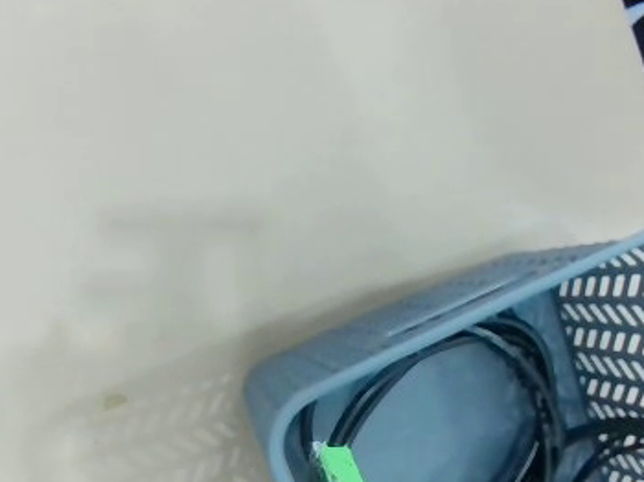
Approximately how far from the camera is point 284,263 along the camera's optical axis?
13.98 inches

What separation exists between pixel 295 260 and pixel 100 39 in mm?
162

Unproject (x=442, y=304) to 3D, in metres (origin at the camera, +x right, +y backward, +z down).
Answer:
(0.055, -0.301, 0.029)

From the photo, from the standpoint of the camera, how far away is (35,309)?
0.33m

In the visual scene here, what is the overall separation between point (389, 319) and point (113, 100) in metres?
0.18

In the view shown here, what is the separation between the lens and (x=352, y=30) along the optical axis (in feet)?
1.20

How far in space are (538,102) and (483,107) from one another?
0.125ft

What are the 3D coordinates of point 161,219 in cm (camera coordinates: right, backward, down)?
(-8.5, -34.4, -1.2)

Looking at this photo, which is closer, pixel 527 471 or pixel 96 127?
pixel 96 127

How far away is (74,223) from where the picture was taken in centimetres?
33.5

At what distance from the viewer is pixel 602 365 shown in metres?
0.37

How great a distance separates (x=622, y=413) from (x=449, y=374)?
4.38 inches

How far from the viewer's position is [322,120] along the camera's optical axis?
0.36m

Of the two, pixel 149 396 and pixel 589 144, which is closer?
pixel 149 396

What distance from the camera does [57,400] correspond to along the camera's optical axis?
13.01 inches

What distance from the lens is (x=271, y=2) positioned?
0.36 meters

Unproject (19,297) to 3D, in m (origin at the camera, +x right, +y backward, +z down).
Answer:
(-0.160, -0.328, 0.028)

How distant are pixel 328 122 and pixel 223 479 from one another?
204mm

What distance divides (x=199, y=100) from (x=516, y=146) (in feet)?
0.60

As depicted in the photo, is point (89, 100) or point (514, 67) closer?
point (89, 100)

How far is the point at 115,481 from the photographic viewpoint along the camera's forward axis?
0.33 metres
